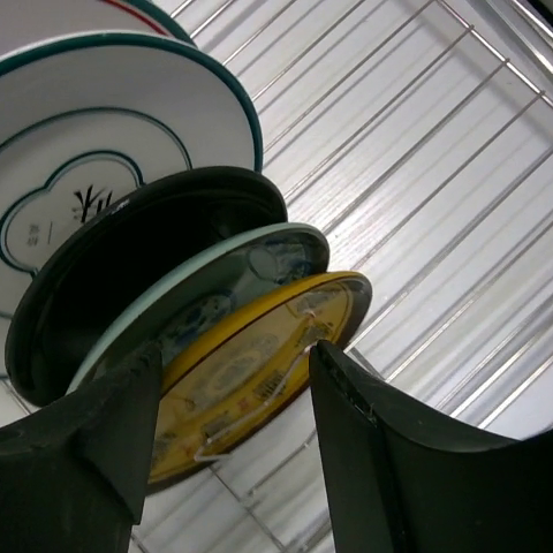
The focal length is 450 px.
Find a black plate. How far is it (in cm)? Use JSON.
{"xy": [126, 271], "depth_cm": 16.9}
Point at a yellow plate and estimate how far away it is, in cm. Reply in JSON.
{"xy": [252, 380], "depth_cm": 21.6}
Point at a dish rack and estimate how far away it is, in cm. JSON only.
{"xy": [442, 173], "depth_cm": 29.2}
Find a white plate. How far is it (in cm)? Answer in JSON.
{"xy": [39, 173], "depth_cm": 17.2}
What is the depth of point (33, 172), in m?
0.17
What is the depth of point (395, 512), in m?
0.07
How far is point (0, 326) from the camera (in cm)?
20.7
